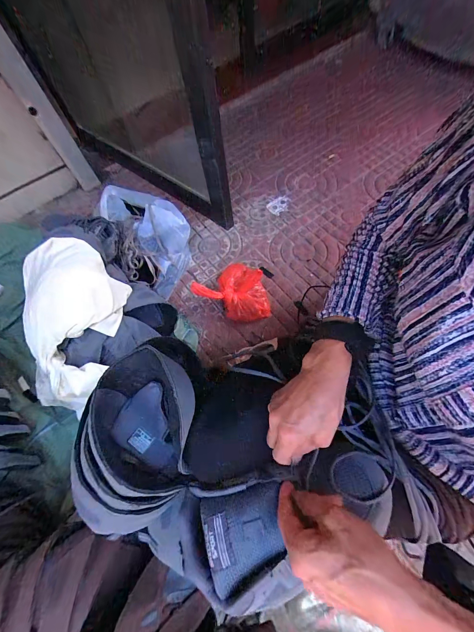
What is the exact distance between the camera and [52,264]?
0.601m

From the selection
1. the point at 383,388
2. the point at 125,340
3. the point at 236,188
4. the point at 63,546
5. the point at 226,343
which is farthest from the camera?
the point at 236,188

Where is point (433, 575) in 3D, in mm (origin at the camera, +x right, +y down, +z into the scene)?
(160, 212, 216)

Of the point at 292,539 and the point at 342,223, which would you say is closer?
the point at 292,539

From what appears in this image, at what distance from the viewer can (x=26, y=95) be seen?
0.845 m

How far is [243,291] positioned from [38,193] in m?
0.974

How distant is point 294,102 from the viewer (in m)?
1.144

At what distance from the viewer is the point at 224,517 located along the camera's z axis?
0.895 feet

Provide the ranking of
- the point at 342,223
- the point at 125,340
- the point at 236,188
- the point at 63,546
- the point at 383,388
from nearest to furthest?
1. the point at 383,388
2. the point at 63,546
3. the point at 125,340
4. the point at 342,223
5. the point at 236,188

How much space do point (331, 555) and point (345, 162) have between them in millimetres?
1382

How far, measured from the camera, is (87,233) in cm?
71.0

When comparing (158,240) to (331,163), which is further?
(331,163)

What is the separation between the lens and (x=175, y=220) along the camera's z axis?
0.831 m

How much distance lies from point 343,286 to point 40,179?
128.6 cm

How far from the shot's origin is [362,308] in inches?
11.70

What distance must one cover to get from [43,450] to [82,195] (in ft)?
3.312

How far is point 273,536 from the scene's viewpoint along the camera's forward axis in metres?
0.261

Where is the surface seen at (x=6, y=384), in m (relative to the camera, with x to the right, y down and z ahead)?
(-0.675, 0.200, 0.775)

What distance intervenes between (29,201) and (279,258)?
1.056 m

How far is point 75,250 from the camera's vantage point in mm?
644

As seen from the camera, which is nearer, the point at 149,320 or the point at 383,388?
the point at 383,388

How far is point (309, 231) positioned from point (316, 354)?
83.0 cm

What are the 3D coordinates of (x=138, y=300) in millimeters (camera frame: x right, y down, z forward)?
(-288, -47, 770)
